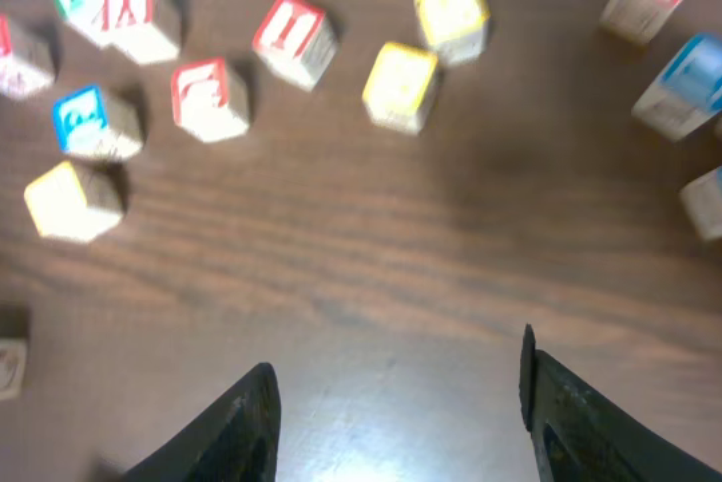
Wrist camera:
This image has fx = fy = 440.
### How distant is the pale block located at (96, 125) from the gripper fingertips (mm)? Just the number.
241

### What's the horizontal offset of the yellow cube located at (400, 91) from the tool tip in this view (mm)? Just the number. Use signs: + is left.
-4

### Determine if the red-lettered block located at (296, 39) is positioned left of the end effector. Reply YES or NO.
YES

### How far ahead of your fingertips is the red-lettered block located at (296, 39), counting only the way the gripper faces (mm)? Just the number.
183

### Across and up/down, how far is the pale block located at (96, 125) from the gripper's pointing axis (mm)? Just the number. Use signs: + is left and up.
(166, 29)

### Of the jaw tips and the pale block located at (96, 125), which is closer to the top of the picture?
the pale block located at (96, 125)

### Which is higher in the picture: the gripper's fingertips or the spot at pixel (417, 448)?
the gripper's fingertips

